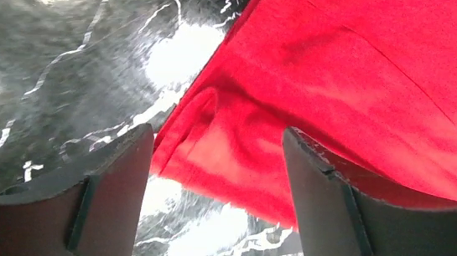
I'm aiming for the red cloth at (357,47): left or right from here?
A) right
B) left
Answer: A) right
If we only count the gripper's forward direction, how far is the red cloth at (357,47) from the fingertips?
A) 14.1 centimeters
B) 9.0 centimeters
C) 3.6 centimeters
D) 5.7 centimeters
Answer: D) 5.7 centimeters
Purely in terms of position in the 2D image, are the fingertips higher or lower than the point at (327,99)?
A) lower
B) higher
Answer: A) lower
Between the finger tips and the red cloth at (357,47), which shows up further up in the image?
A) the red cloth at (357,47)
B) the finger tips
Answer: A) the red cloth at (357,47)
